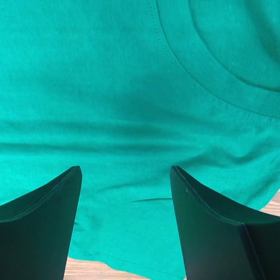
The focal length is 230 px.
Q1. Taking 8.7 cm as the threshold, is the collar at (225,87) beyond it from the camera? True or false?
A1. True

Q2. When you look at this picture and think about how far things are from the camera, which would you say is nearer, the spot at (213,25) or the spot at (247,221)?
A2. The spot at (247,221)

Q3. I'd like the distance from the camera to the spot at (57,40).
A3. 15.8 cm

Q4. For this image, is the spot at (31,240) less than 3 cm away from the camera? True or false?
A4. False

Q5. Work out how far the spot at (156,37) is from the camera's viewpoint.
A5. 15.1 cm

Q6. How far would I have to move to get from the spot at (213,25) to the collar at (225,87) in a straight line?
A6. 4.2 cm

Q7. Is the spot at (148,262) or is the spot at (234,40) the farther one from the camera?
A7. The spot at (148,262)

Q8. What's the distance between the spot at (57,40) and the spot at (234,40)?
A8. 11.9 cm

